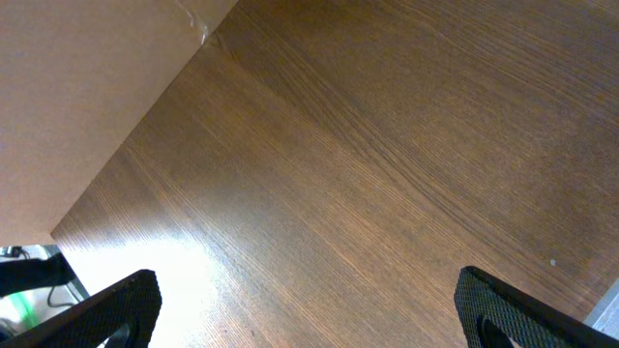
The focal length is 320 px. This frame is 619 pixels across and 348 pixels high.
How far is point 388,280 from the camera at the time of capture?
33.3cm

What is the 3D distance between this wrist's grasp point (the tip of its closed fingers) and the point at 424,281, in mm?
268

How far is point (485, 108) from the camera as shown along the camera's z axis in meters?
0.34

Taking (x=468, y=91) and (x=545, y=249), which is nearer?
(x=545, y=249)

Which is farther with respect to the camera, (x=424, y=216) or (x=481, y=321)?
(x=424, y=216)

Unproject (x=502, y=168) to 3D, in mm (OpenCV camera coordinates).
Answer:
(199, -7, 324)

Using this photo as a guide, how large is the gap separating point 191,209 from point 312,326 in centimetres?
21.5

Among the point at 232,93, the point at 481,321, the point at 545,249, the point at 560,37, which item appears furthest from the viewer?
the point at 232,93

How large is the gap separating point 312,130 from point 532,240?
0.855 ft

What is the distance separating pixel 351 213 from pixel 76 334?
310 millimetres

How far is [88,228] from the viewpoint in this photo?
0.46 metres

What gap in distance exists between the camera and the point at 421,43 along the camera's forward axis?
0.38 m

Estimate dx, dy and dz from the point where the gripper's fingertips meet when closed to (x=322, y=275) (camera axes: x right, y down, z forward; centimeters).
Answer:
(1.4, 8.0, 25.8)

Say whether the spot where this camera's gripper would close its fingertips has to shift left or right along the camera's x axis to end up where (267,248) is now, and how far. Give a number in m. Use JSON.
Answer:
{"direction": "left", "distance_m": 0.051}

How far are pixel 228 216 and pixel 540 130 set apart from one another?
36.4cm

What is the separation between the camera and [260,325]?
1.186ft

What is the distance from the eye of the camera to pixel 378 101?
1.235ft

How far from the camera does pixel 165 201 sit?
1.419 ft

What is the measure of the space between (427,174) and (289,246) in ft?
0.58

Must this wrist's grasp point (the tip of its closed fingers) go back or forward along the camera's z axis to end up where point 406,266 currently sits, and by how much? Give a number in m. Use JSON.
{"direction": "forward", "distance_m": 0.236}

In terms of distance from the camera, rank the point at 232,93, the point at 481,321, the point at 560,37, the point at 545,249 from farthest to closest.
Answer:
1. the point at 232,93
2. the point at 560,37
3. the point at 545,249
4. the point at 481,321

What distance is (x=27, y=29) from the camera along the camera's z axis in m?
0.30

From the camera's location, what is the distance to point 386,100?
14.73 inches

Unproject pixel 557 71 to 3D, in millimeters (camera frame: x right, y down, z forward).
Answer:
(261, -110, 329)

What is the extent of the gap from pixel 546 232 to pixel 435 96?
0.587 ft

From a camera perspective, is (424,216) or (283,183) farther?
(283,183)

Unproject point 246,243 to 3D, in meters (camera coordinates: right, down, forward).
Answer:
(-0.079, 0.084, 0.387)
